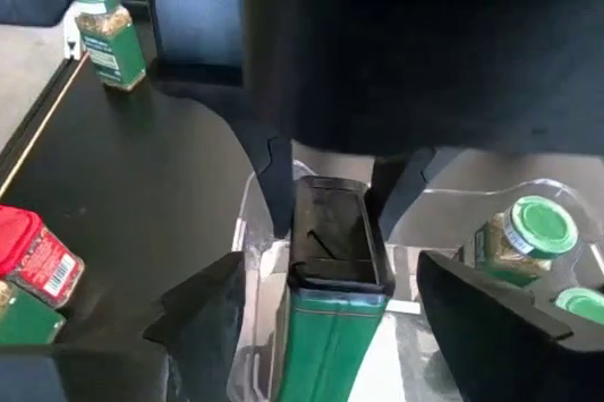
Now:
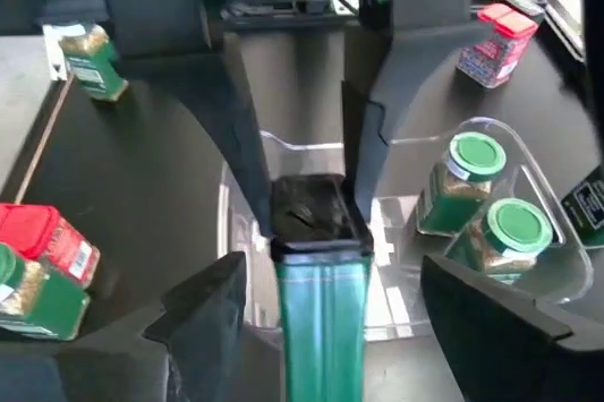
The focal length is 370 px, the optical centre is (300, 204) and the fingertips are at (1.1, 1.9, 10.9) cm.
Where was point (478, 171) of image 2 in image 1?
[541, 246]
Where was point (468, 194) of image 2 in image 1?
[522, 268]
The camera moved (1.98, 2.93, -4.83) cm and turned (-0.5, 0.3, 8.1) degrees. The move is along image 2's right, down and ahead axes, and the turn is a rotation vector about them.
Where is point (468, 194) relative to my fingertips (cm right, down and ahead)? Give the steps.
Match in image 1: (522, 268)
Lens distortion: small
Without the rotation = (522, 268) rotated by (0.5, -0.3, -8.1) degrees = (526, 233)
Disparity in x = 526 - 468 = 58 px
Pixels from centre = 526 - 300 = 226 px
Depth = (focal length × move right - pixels from centre × move ahead) / disparity = (370 × 1.98 - 226 × (-4.83)) / 58 = (732.6 - (-1091.58)) / 58 = 1824.18 / 58 = 31.5 cm
Right of the camera = (x - centre x) × depth / focal length = (468 - 300) × 31.5 / 370 = 14.3 cm
Down from the camera = (y - centre y) × depth / focal length = (194 - 204) × 31.5 / 370 = -0.9 cm
Offset = (right, down, depth) - fingertips = (14.3, -0.9, 31.5) - (1.1, 1.9, 10.9) = (13.2, -2.8, 20.6) cm
If I closed now, would that point be between the fingertips? no
